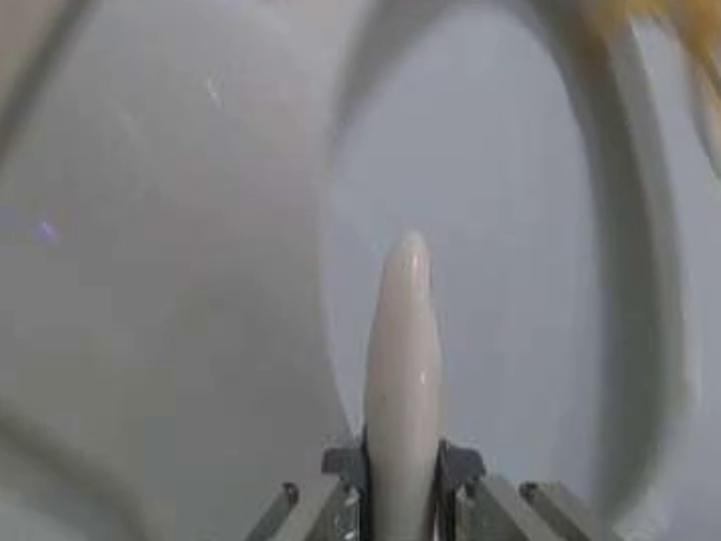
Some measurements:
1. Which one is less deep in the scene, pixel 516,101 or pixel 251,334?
pixel 251,334
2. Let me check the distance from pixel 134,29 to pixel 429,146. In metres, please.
0.180
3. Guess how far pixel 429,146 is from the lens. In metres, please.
0.367
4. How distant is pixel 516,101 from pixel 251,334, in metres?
0.236
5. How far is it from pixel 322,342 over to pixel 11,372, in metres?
0.104
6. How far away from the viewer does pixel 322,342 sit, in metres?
0.242
